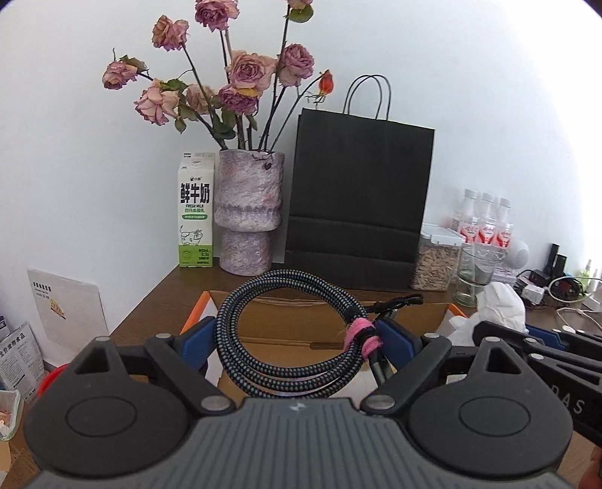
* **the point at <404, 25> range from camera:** 18.2 inches.
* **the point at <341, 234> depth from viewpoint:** 20.4 inches.
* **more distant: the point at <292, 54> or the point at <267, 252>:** The point at <267, 252>.
